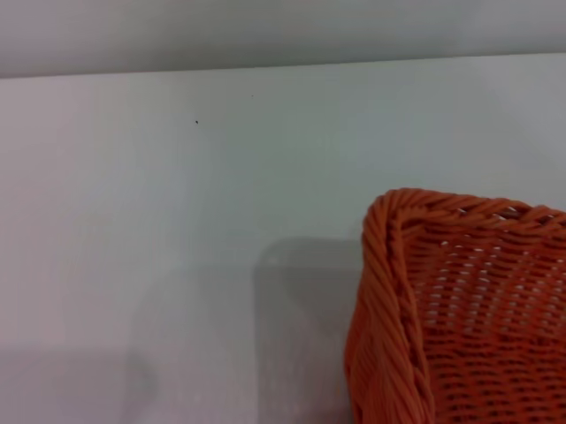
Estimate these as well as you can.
Operator: Under 50 inches from the camera, the surface at (464, 49)?
A. No
B. Yes
Robot: B
Operator: Estimate how far from the lens the surface at (127, 34) is.
A. 7.7 inches
B. 14.8 inches
Robot: B
Operator: From the camera, how far is the surface at (322, 49)?
A. 17.1 inches
B. 24.8 inches
Robot: A
Operator: Which would the camera see as farther away: the surface at (219, 341) or the surface at (277, 117)?
A. the surface at (277, 117)
B. the surface at (219, 341)
Robot: A
Operator: Distance from the surface at (219, 341) to the surface at (335, 345)?
A. 2.4 inches
B. 10.3 inches
C. 5.0 inches
Robot: A
Operator: how far between the surface at (277, 117) and the surface at (322, 49)
A. 1.9 inches
B. 3.9 inches
Robot: B
Operator: Which one's further back, the surface at (333, 162) or the surface at (335, 345)?
A. the surface at (335, 345)
B. the surface at (333, 162)
Robot: B
